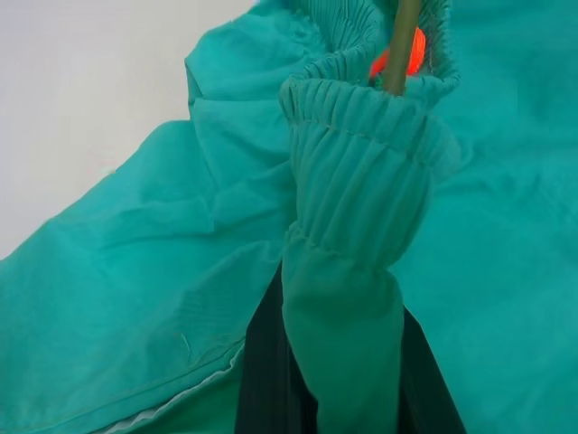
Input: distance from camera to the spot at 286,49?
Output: Close to 150 millimetres.
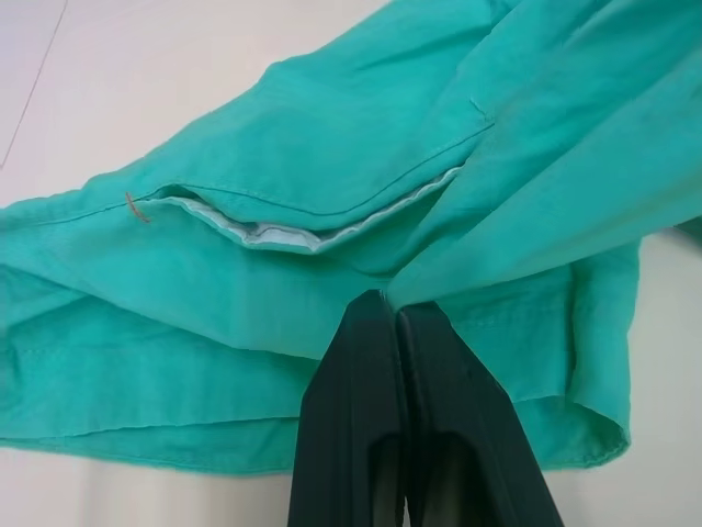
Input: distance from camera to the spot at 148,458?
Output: Close to 135 millimetres.
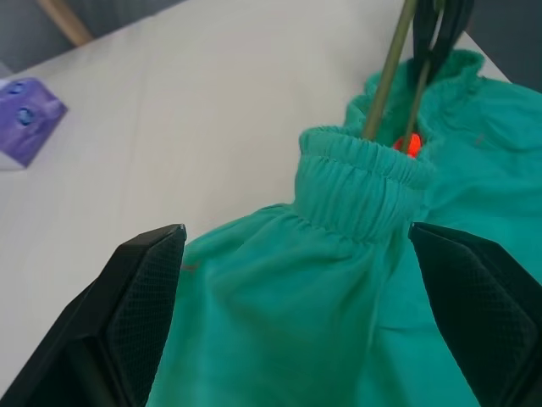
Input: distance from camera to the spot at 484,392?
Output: Close to 70 millimetres.
